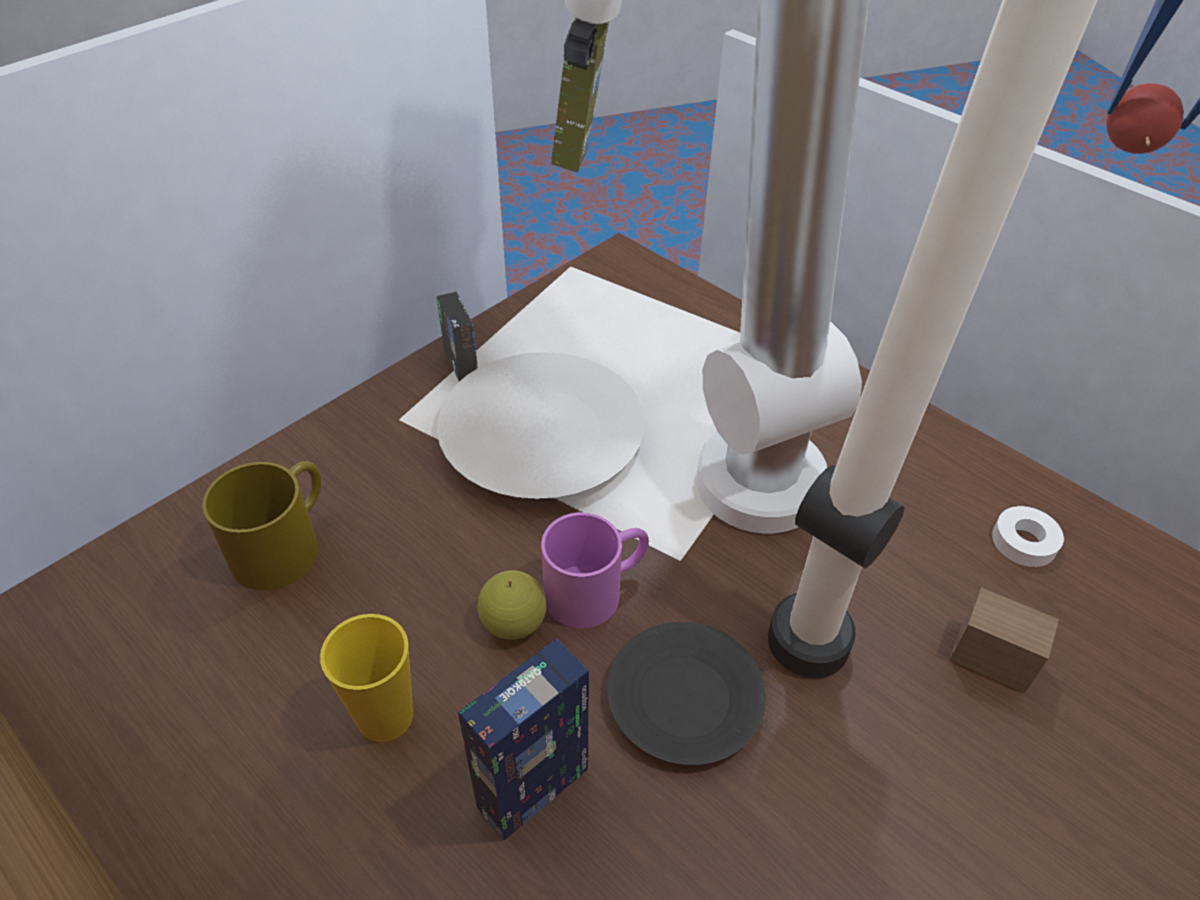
Comparing the plate @ 686,693 and the surface at 508,720, the more distant object is the plate @ 686,693.
A straight line from the surface at 738,122 to the surface at 89,125 would be 868 mm long.
Taking the box @ 527,737 as the reference, the block @ 1004,640 is farther away by 155 mm.
By my estimate, the surface at 809,492 is 753 mm from the camera.
A string stretched from the block @ 1004,640 to the plate @ 686,693 would measure 289 mm.
The 3D distance between the box @ 527,737 and the surface at 455,374 comes to 579 mm.
